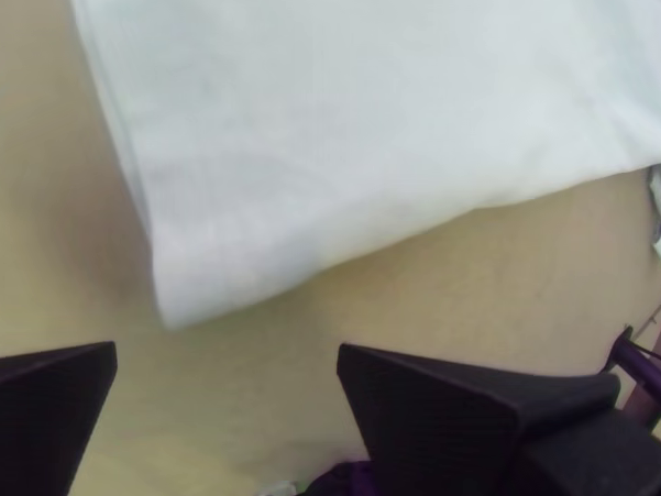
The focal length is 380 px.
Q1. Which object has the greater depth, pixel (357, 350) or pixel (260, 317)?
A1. Pixel (260, 317).

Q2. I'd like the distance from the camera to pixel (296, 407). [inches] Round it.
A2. About 7 inches.

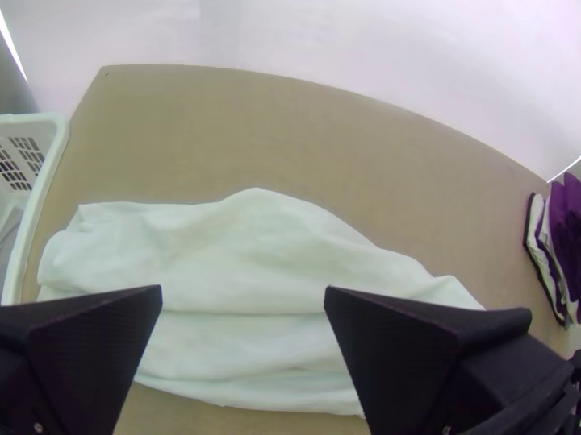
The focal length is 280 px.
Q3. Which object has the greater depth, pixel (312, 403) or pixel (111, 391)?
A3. Pixel (312, 403).

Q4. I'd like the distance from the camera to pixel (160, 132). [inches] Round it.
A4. About 13 inches.

